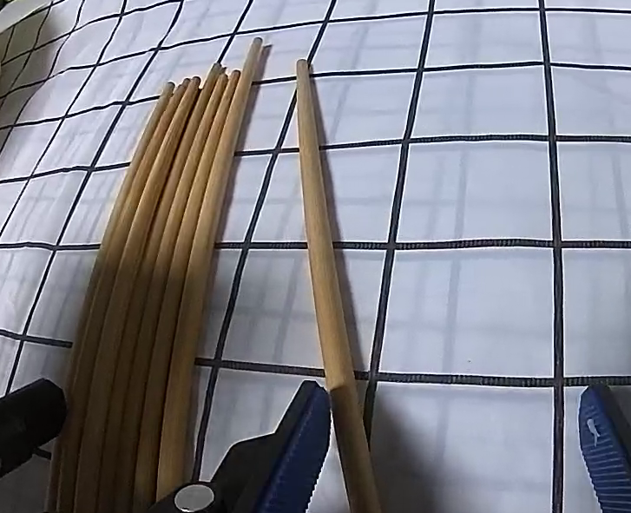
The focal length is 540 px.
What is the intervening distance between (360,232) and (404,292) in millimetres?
25

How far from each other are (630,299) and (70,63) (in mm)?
318

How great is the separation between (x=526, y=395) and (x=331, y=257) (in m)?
0.068

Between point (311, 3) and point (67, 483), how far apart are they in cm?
22.1

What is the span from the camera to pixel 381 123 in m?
0.180

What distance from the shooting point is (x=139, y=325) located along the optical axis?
0.542ft

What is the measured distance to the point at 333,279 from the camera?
0.502 feet

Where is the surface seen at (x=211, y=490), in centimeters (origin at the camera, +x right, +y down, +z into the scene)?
(-1.9, 3.8, 8.2)

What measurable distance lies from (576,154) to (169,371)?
140mm

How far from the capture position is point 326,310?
0.484ft

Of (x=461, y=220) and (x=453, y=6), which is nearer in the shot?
(x=461, y=220)

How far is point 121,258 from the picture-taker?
0.595ft

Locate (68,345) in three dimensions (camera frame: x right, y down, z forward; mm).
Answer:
(-91, 30, 177)

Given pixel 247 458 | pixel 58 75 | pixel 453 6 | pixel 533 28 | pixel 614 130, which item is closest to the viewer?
pixel 247 458

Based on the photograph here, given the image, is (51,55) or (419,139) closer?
(419,139)

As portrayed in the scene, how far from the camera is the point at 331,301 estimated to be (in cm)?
14.9

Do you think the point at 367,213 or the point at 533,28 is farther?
the point at 533,28

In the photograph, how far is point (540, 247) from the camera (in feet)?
0.450

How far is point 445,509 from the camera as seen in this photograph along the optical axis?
11.2cm

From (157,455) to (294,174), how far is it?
0.328 ft

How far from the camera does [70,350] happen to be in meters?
0.175

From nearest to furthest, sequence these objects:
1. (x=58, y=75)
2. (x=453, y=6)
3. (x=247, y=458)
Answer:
(x=247, y=458) → (x=453, y=6) → (x=58, y=75)

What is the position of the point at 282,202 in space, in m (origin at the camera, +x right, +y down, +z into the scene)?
(-0.011, -0.018, 0.176)
